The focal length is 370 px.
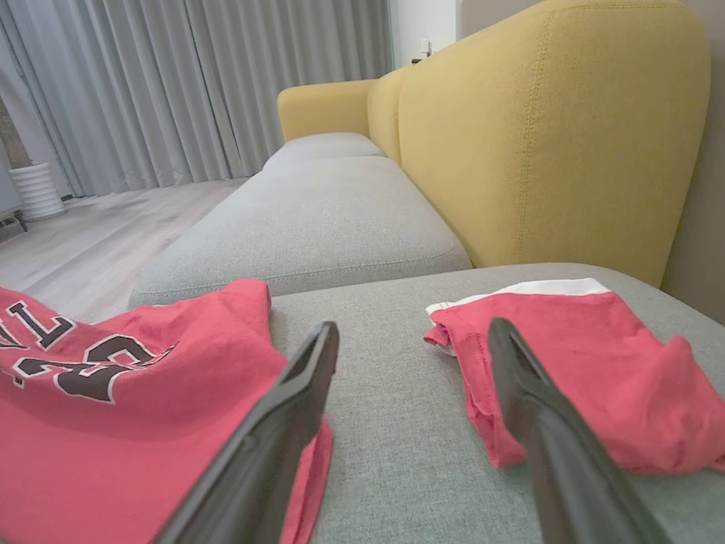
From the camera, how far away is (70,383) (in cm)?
23.7

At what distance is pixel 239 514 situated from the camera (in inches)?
2.39

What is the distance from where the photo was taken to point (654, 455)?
0.480 feet

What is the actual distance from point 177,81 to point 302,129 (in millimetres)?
1329

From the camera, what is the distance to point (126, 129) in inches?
133.19

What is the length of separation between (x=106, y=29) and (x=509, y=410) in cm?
409.4

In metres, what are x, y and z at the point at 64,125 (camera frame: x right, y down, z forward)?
(-2.413, -1.189, 3.348)

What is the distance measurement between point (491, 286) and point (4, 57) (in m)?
4.138

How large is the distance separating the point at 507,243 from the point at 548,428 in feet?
1.839

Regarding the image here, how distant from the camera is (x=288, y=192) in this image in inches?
37.31

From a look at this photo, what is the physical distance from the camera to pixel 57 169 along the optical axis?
133.16 inches

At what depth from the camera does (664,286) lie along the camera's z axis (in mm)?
598

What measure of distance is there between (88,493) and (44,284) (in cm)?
187.0

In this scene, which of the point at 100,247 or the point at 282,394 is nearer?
the point at 282,394

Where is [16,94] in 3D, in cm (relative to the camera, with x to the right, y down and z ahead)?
(-257.5, -131.8, 306.8)

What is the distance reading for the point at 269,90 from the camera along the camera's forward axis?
3.356m

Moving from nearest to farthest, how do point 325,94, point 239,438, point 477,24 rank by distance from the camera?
point 239,438
point 477,24
point 325,94

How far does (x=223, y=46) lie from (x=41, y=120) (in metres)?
1.578

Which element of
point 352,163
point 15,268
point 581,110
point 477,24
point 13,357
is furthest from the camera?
point 15,268

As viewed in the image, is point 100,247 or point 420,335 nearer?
point 420,335

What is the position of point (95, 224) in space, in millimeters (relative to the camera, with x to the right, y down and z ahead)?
(-1653, -287, 2530)

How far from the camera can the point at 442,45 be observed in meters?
1.809

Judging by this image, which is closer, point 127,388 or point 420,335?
point 127,388
